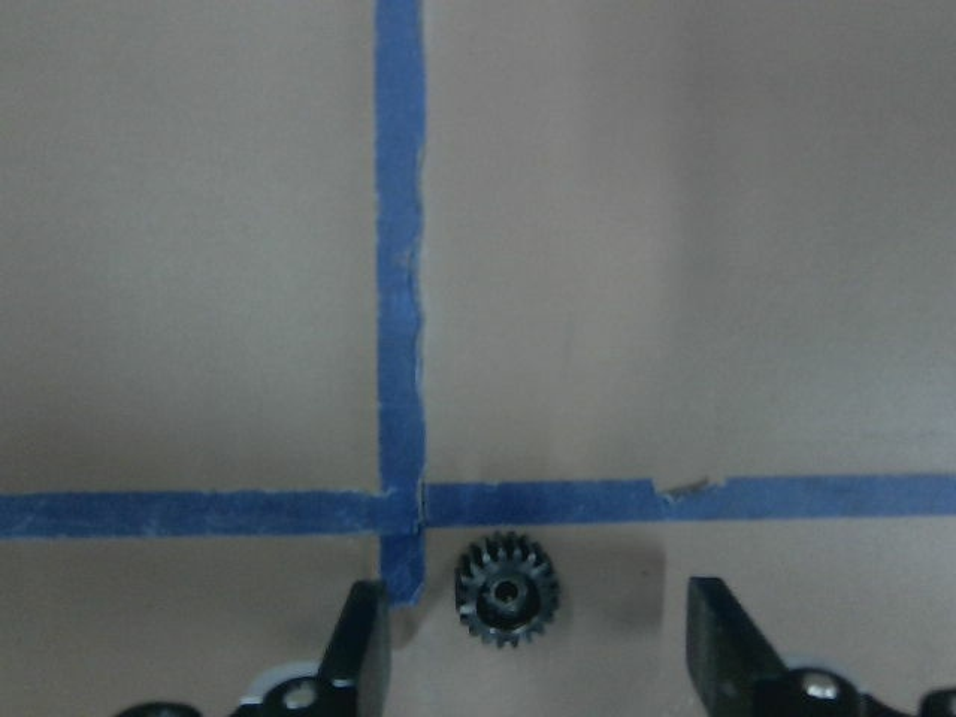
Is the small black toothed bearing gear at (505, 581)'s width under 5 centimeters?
Yes
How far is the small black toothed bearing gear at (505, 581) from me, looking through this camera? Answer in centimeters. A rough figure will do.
16 centimeters
